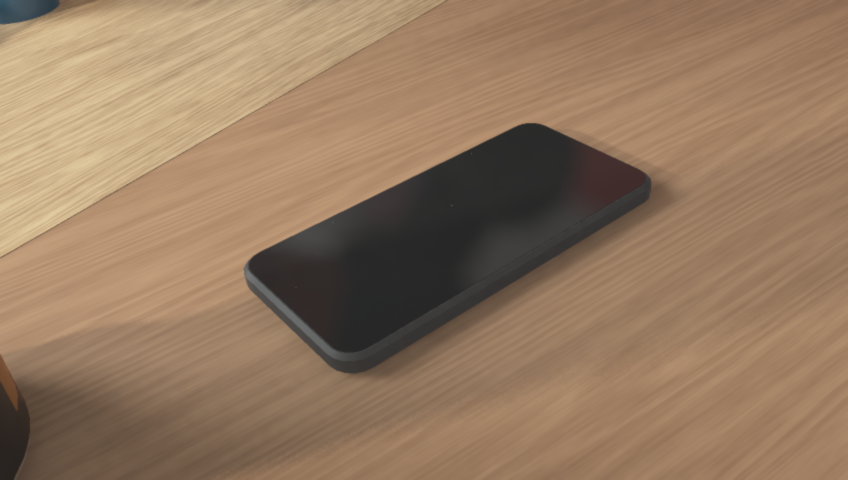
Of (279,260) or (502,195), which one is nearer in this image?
(279,260)

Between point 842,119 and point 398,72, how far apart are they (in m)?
0.20

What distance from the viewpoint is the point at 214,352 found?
258 mm

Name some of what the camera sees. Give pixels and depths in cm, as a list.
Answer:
- phone [440,243]: 28.1 cm

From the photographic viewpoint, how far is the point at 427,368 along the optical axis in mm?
245

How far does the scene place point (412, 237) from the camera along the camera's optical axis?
0.934 feet

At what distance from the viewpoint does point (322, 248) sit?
284 mm

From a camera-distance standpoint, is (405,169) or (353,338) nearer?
(353,338)

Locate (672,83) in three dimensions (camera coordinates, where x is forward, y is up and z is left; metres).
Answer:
(0.379, 0.072, -0.114)

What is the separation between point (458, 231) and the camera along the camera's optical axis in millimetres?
285

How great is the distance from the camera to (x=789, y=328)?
0.809 feet

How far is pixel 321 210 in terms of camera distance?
0.32 meters

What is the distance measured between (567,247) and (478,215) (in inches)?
1.31

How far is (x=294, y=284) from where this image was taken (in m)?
0.27

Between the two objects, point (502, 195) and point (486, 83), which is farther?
point (486, 83)

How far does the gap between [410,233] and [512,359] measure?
2.51 inches

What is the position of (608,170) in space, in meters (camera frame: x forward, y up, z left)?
(0.309, 0.026, -0.069)

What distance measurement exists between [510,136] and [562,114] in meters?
0.04
